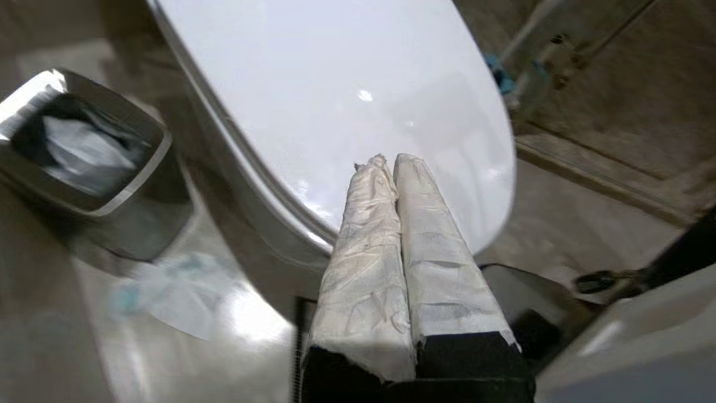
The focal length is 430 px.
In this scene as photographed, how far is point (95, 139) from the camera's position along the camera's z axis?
0.65 m

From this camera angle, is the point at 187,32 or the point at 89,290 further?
the point at 89,290

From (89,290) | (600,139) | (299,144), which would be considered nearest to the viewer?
(299,144)

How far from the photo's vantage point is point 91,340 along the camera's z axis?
0.69 m

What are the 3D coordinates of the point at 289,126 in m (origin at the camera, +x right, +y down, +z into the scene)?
(-0.080, -0.087, 0.490)

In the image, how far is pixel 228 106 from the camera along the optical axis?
0.48 m

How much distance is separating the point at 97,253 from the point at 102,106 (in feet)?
0.96

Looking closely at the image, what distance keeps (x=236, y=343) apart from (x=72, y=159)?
421 mm

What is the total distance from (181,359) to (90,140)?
1.300 ft

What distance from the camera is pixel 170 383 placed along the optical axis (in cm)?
72.2

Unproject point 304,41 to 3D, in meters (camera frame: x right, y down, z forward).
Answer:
(-0.071, -0.206, 0.544)

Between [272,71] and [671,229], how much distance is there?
106.9 cm

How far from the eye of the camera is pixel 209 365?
760 millimetres

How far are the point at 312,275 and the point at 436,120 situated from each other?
46.3 cm

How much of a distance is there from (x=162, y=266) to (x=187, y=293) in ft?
0.23

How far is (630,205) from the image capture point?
1.06 meters

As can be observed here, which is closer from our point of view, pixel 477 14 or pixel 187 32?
pixel 187 32

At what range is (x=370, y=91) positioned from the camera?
0.54 meters

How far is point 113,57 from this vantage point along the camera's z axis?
0.96 m

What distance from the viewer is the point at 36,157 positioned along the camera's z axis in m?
0.60

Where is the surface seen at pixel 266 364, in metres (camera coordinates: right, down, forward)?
(-0.175, 0.311, 0.806)

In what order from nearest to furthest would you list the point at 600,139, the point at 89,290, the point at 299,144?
the point at 299,144 < the point at 89,290 < the point at 600,139

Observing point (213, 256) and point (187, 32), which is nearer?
point (187, 32)
